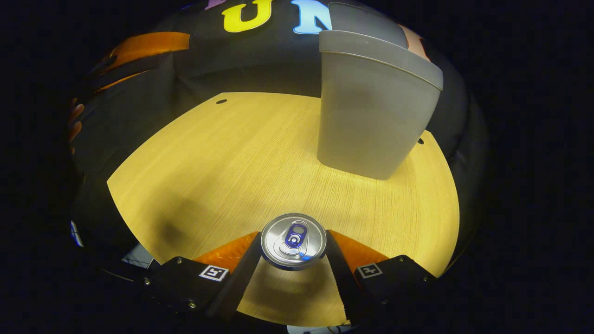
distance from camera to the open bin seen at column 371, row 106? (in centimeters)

17.3

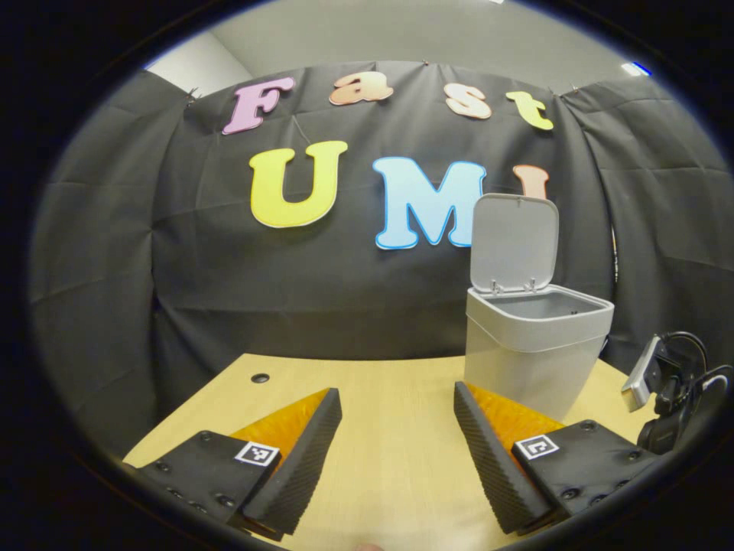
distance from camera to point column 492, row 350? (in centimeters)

33.8

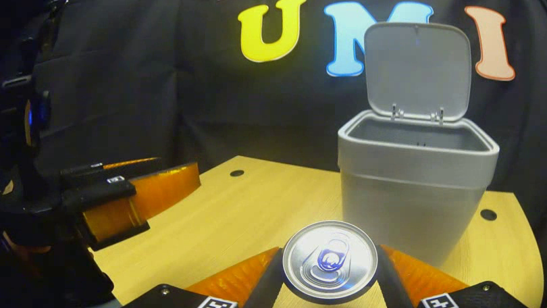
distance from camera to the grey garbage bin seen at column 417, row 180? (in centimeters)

18.1

